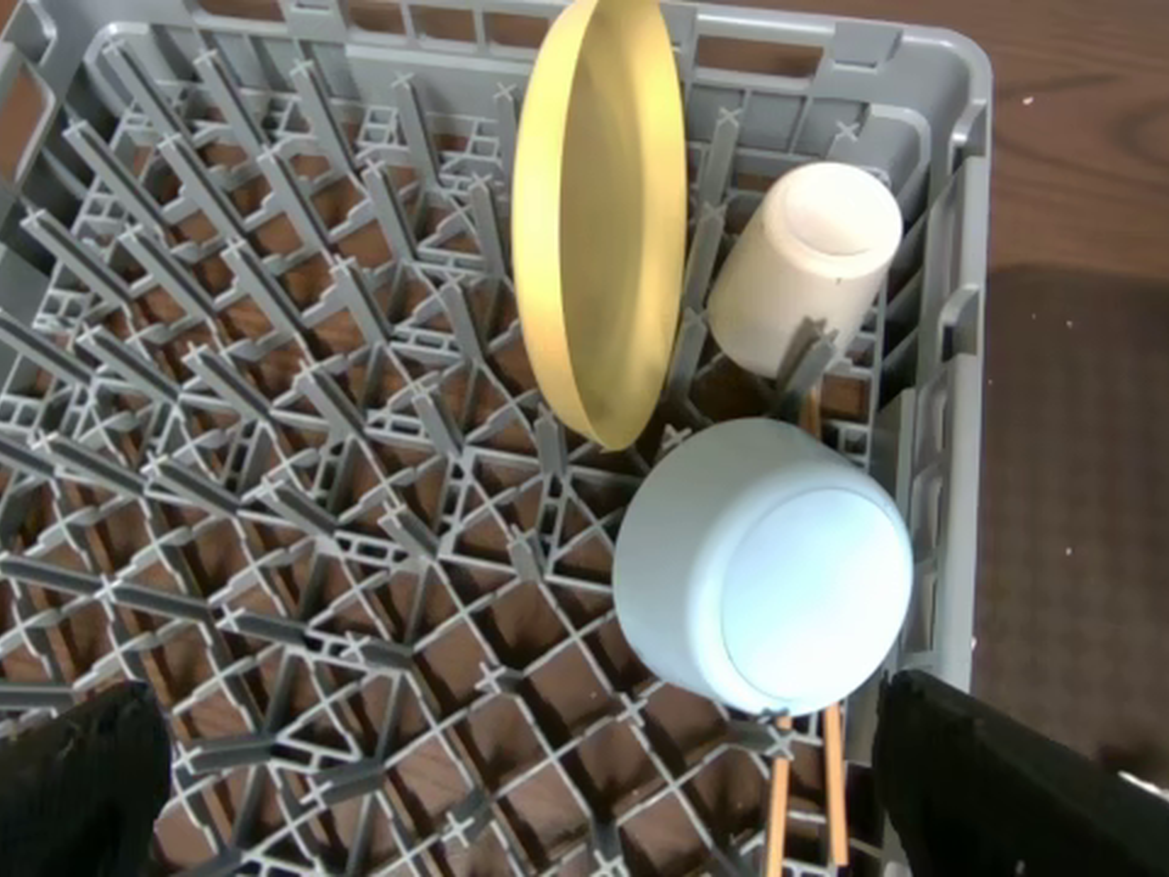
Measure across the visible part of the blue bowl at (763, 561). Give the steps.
True size ≈ 10.9 cm
Edges: (635, 492), (887, 655)
Size in pixels = √((887 − 635)² + (655 − 492)²) = 300 px
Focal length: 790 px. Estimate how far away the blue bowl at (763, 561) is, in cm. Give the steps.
Depth = focal length × true size ÷ size in pixels = 790 × 10.9 ÷ 300 = 28.7 cm
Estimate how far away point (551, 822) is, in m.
0.353
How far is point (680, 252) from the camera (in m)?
0.387
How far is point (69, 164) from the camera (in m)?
0.457
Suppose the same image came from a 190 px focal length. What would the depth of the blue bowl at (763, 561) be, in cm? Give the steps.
Depth = focal length × true size ÷ size in pixels = 190 × 10.9 ÷ 300 = 6.9 cm
